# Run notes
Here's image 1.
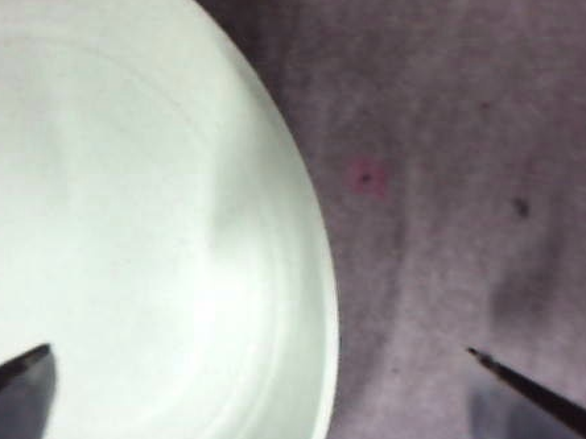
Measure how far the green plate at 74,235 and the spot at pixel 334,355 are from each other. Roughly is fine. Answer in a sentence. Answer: I get 10 centimeters.
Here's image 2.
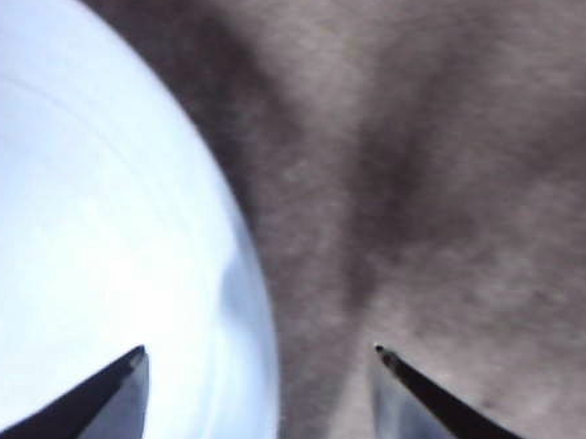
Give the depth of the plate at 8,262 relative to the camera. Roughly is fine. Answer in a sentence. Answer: The camera is 17 centimeters from the plate at 8,262.
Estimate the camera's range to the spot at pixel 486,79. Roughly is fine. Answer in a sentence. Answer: I'd estimate 13 centimeters.
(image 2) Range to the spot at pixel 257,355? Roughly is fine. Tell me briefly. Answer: Maybe 14 centimeters.
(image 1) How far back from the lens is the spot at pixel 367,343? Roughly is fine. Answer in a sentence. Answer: That's 16 centimeters.
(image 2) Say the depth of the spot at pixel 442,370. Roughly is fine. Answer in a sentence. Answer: The spot at pixel 442,370 sits about 15 centimeters away.
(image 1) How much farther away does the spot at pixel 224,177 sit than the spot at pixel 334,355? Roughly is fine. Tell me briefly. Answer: About 3 centimeters.
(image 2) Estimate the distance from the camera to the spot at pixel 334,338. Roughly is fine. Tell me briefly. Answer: 15 centimeters.
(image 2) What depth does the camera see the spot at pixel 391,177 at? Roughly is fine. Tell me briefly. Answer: Somewhere near 14 centimeters.
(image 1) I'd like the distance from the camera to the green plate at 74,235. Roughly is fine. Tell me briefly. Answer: 19 centimeters.
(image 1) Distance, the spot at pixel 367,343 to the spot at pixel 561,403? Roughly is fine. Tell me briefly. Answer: roughly 6 centimeters
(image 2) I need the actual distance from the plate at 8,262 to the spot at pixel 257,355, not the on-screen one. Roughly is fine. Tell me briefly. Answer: Somewhere around 8 centimeters.
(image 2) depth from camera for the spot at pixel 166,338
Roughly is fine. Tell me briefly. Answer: 16 centimeters, roughly.
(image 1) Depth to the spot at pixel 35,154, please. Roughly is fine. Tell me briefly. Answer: Around 19 centimeters.
